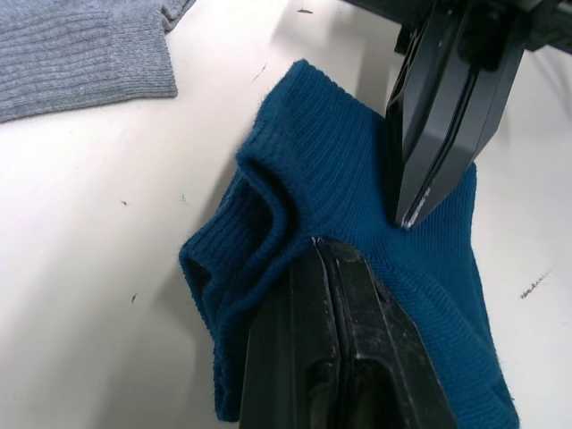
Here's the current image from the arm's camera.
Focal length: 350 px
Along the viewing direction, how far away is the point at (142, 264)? 10.4 cm
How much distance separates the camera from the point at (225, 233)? 8.1 cm
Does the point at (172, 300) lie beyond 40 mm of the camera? Yes
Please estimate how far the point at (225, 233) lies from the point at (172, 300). 3.3 cm
